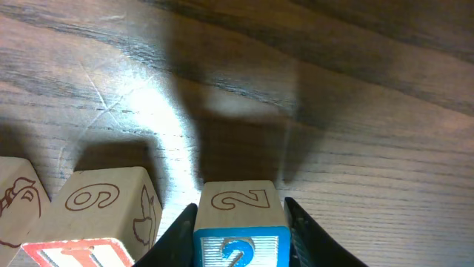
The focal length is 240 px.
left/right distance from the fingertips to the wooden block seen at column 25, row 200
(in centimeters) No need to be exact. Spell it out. left by eight centimetres
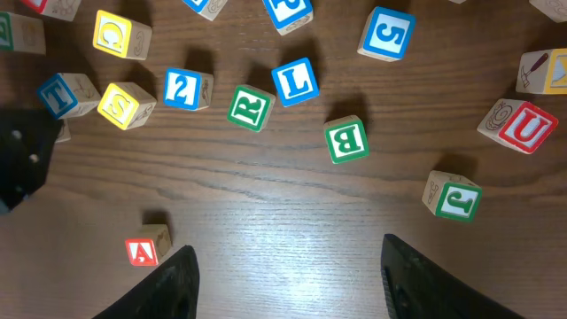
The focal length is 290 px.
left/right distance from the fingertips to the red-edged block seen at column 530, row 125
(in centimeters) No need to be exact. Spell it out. right by eighteen centimetres
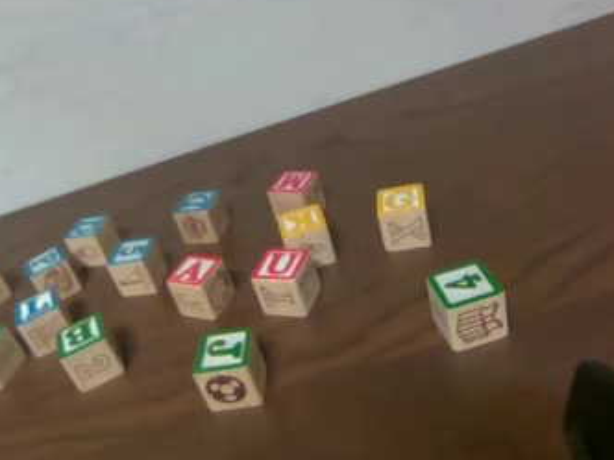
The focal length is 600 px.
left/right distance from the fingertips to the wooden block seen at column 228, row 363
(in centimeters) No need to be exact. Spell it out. left by one centimetre
